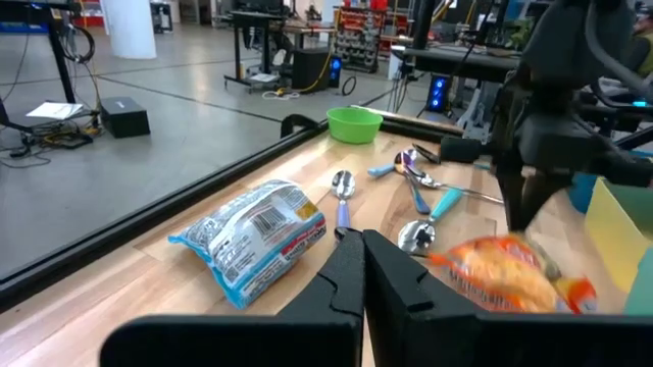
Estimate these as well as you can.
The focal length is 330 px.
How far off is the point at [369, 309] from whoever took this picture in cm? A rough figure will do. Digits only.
9

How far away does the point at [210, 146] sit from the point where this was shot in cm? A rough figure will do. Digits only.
272

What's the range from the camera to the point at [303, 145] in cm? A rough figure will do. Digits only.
65

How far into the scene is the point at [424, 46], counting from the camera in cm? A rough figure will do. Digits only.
118

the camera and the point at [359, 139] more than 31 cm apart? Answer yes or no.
yes

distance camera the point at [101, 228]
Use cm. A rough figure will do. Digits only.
34

